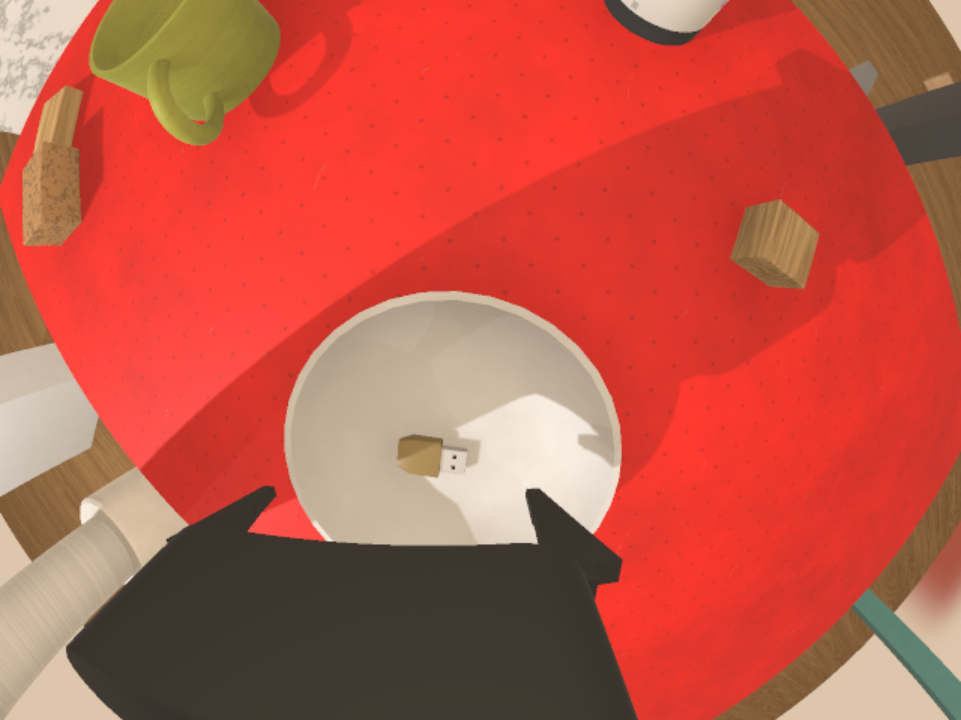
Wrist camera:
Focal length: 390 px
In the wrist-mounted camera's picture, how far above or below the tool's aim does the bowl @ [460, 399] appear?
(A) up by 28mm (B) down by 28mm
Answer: A
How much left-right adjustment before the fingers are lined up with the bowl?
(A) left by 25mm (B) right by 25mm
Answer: B
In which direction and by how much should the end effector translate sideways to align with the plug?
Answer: right by 12mm
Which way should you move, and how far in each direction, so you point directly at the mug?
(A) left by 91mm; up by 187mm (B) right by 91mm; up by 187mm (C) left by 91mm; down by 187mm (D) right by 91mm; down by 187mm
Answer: A
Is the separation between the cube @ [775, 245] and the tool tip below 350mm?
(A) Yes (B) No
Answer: A
